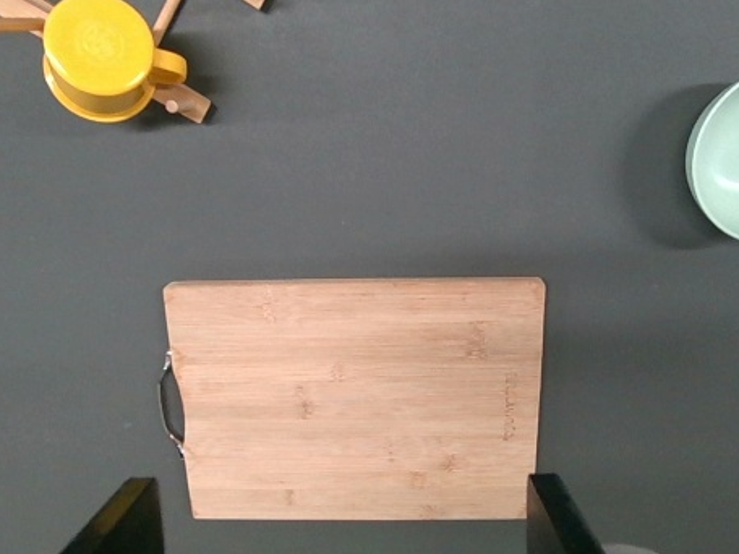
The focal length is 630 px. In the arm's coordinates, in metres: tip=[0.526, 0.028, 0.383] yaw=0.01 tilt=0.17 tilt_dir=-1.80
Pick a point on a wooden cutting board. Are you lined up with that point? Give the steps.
Wooden cutting board: pixel (346, 400)
Going straight down, the gripper lands at: (391, 237)
Error right in the picture ≈ -0.044 m
Error up in the picture ≈ -0.150 m
Picture right, in the arm's axes = (cos(yaw), sin(yaw)) = (cos(0.01), sin(0.01)) = (1.000, 0.010)
Picture up, in the arm's axes = (-sin(yaw), cos(yaw)) = (-0.010, 1.000)
Move = error right · picture right + error up · picture up = -0.044 · (1.000, 0.010) + (-0.150) · (-0.010, 1.000) = (-0.042, -0.150) m
New position = tip + move = (0.526, 0.028) + (-0.042, -0.150) = (0.484, -0.122) m
Length of the move = √((-0.042)² + (-0.150)²) = 0.156 m
Lined up (within 0.02 m)? 0.156 ≥ 0.02, so no
